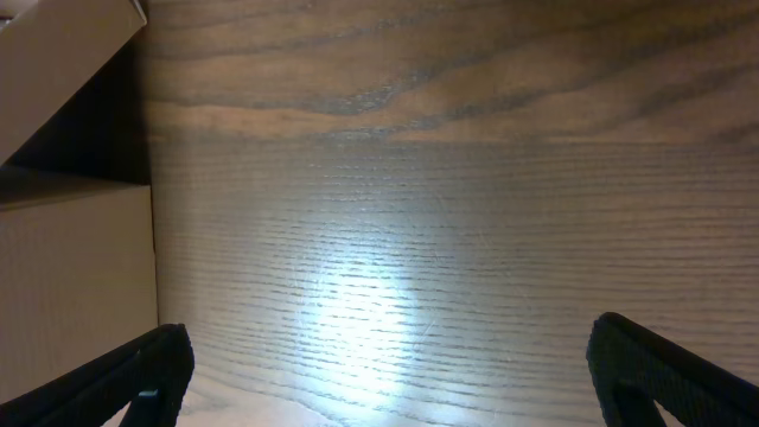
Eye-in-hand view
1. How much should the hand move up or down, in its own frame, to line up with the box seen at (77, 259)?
down: 3.7 centimetres
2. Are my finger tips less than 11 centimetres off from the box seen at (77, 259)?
no
